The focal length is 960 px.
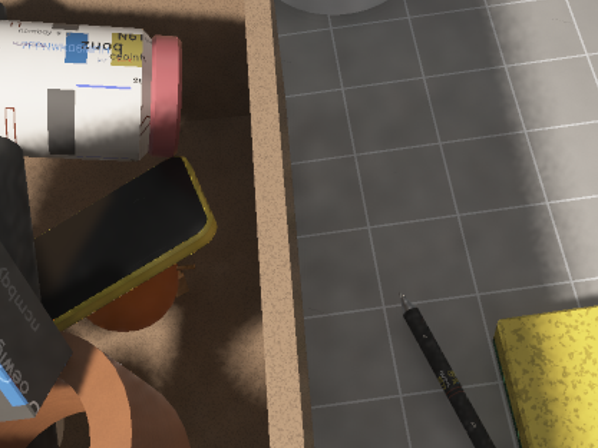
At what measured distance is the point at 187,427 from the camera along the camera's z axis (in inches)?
20.73

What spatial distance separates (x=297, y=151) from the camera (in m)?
0.622

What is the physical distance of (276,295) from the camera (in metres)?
0.378

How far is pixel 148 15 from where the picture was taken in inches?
21.63

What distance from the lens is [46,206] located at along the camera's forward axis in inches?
23.94

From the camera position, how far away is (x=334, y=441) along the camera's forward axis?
521mm

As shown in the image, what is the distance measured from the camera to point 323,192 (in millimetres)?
604

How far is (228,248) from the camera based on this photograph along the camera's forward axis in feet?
1.916

